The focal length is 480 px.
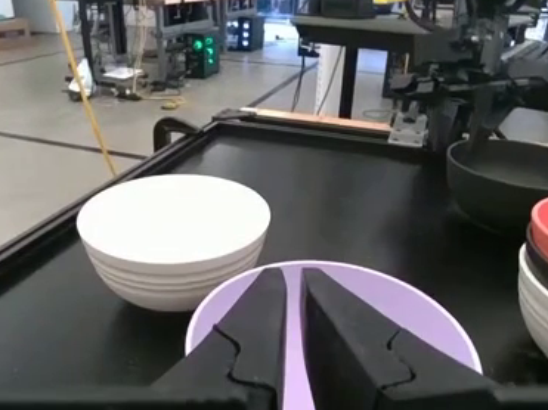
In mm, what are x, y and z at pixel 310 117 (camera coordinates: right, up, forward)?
(67, 162, 890)

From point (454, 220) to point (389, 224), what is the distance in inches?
3.14

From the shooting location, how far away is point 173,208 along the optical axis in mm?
446

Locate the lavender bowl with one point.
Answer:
(423, 329)

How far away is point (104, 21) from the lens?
4.778 metres

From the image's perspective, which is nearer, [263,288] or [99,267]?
[263,288]

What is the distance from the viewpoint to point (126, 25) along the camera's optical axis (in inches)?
188.00

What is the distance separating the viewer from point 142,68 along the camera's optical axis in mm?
4798

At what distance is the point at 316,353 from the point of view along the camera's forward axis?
3.46 inches

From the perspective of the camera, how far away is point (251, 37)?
5.872 meters

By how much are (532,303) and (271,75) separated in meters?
5.036

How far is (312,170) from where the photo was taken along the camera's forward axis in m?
0.675

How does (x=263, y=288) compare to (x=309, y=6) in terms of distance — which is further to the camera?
(x=309, y=6)

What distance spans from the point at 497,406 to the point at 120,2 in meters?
5.023

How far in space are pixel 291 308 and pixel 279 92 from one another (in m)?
4.394

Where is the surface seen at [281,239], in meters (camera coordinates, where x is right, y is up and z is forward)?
(0.007, -0.036, 0.502)

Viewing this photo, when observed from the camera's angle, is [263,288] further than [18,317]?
No

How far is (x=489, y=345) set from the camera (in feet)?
1.216
